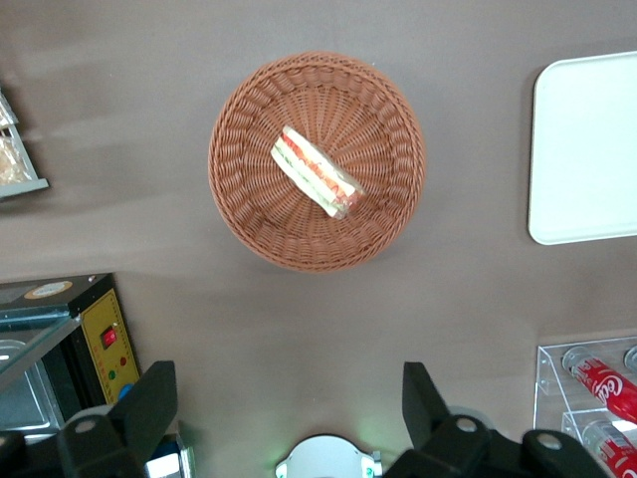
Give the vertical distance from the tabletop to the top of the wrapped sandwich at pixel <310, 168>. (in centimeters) 13.1 cm
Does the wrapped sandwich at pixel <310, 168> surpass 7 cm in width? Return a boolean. false
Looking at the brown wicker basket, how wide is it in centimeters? 28.9 cm
